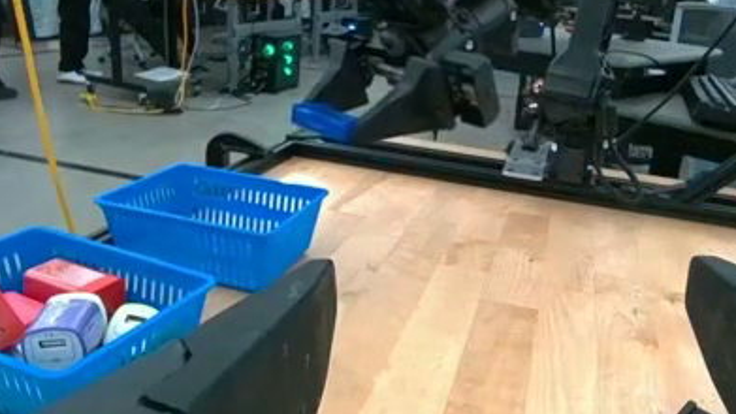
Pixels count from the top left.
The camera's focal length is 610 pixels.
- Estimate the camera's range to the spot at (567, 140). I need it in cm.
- 73.7 cm.
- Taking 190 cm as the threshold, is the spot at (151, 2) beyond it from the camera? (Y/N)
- Y.
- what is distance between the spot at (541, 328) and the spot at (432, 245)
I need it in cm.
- 15.8 cm.
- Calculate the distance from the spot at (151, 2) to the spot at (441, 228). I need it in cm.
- 396.3 cm.
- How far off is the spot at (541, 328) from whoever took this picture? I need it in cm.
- 45.6 cm.
